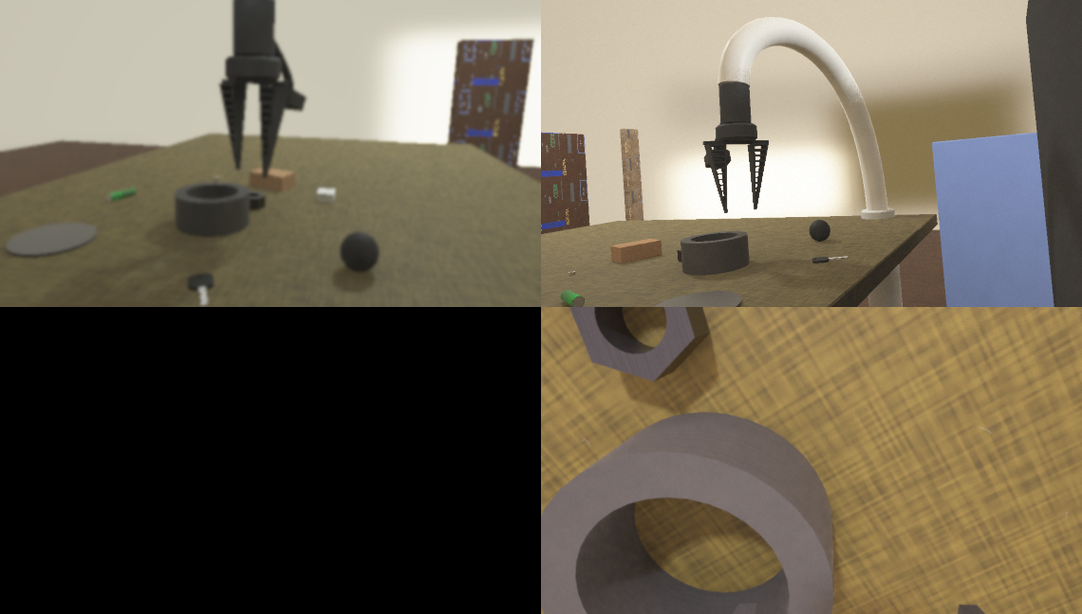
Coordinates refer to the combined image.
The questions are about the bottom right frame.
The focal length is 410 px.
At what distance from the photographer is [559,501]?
0.443ft

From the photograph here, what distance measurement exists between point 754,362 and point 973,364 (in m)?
0.086

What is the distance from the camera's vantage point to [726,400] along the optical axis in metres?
0.170

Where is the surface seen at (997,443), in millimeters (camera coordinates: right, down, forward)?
(77, -7, 173)

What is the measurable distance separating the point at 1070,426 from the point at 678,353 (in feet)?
0.510

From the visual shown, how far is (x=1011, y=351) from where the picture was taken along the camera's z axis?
0.522 feet

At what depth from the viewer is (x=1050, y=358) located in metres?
0.160

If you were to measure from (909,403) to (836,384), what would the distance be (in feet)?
0.100

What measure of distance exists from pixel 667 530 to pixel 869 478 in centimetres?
9.7

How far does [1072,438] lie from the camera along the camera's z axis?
0.560ft

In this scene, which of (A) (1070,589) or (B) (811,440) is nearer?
(B) (811,440)

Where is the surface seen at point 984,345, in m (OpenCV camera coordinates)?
(0.066, -0.044, 0.159)

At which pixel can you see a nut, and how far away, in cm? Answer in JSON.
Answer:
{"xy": [629, 352], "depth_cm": 14.6}

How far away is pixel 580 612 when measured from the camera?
5.98 inches

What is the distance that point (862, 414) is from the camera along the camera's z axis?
0.558 ft

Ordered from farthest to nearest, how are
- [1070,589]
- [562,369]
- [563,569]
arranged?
[1070,589]
[562,369]
[563,569]

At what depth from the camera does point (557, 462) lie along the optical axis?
0.183m

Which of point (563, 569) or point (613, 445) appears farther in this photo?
point (613, 445)
